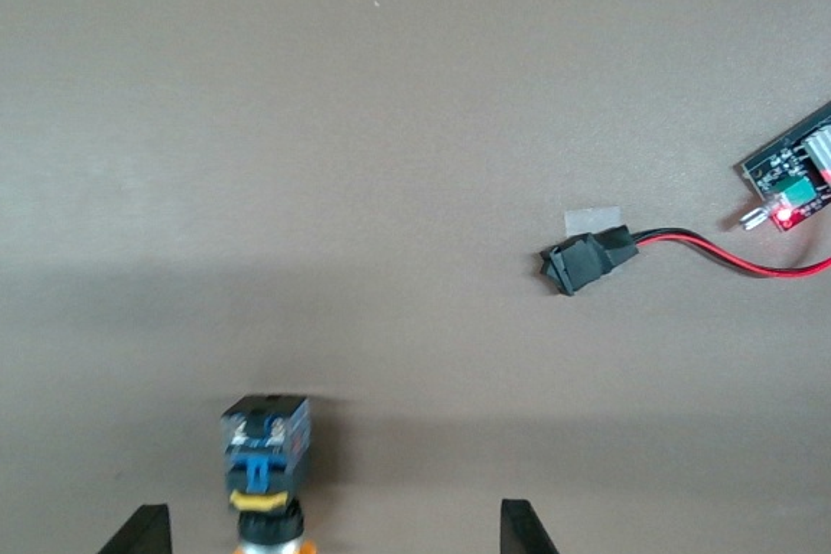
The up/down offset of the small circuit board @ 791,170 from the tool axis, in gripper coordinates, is 111 millimeters up.
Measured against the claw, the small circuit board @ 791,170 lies right.
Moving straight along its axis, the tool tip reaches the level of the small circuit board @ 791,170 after 76 millimeters.
